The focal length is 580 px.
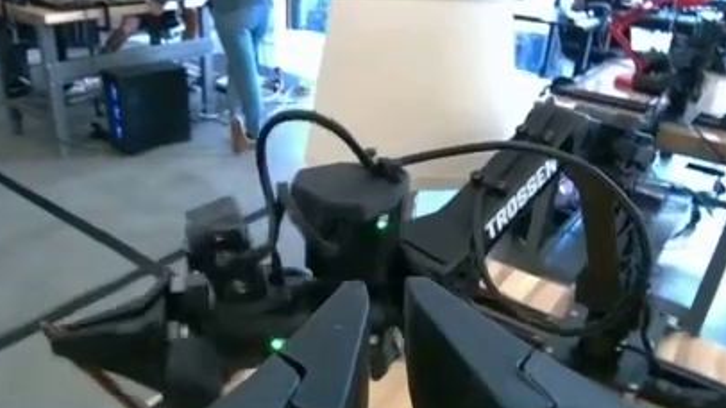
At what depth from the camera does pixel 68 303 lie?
2141 millimetres

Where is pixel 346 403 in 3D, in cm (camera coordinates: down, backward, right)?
(2.2, -6.2, -0.2)

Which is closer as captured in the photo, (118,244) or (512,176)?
(512,176)

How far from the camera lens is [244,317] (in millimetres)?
348

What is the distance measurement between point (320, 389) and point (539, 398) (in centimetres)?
2.4

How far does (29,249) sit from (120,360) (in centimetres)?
247.3

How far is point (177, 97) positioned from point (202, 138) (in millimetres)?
336

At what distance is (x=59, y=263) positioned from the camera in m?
2.37

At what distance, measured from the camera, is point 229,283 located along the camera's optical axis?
1.128 feet

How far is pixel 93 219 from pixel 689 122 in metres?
2.50

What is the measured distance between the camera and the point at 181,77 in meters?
3.53

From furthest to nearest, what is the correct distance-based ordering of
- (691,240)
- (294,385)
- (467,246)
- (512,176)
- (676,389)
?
(691,240) > (676,389) > (512,176) > (467,246) > (294,385)

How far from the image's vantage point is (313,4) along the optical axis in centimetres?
523.9

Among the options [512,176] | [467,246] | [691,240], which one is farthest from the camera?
[691,240]

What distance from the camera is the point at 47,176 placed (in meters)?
3.10

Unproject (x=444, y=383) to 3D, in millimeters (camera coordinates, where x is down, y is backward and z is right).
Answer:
(24, -79, 11)

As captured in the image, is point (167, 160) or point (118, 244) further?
point (167, 160)

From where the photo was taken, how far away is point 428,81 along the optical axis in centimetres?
60.1

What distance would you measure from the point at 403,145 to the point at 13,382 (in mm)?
1744

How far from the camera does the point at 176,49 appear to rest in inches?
146.24

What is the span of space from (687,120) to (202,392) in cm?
193.8

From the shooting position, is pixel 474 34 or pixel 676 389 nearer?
pixel 474 34

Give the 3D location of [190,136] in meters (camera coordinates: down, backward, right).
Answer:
(-0.437, -3.731, -1.129)
